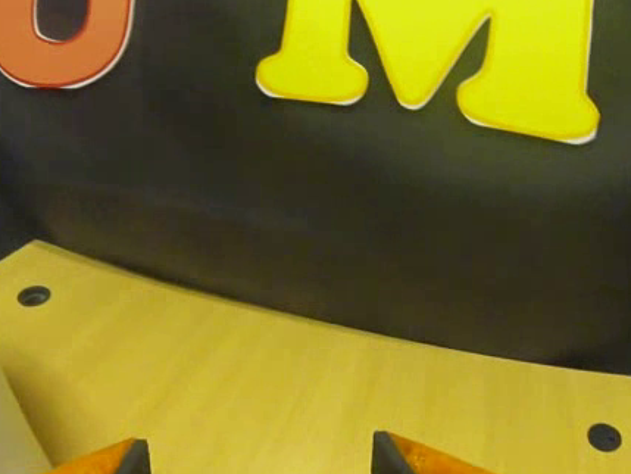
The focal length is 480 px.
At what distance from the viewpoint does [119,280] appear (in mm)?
729

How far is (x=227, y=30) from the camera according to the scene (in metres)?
0.483

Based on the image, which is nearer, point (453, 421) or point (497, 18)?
point (497, 18)

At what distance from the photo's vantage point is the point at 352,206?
0.552 meters

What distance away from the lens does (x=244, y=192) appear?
1.901ft

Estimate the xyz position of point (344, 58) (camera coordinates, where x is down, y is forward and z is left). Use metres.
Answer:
(-0.211, 0.465, -0.034)

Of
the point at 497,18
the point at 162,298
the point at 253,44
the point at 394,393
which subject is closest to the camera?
the point at 497,18

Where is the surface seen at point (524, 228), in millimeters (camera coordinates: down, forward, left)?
(-10, 511, -242)

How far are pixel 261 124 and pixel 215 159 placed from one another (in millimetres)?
82

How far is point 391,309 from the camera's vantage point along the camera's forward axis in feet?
2.060

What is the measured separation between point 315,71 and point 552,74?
251 mm

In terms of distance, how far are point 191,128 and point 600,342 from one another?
644 mm

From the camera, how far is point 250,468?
0.444 meters

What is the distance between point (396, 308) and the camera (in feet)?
2.055

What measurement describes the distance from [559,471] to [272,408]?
1.220 ft

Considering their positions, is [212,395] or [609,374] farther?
[609,374]

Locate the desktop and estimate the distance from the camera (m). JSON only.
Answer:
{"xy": [275, 426], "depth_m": 0.498}

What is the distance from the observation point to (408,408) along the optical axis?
0.542 metres
